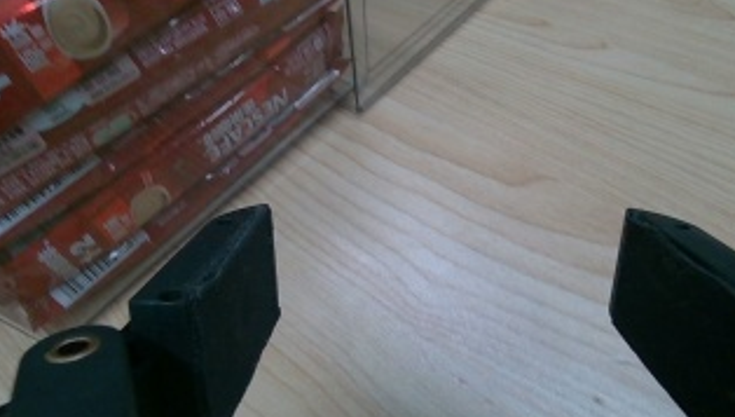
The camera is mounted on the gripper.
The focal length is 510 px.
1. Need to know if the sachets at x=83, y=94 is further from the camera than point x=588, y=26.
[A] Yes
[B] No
B
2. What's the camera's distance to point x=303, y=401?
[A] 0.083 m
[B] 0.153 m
B
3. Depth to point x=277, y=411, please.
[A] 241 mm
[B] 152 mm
B
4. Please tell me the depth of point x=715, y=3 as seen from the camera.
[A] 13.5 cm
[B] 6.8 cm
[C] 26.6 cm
C
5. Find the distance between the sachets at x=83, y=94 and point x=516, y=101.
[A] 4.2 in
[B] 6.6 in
B
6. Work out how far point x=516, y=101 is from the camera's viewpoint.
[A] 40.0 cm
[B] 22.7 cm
B
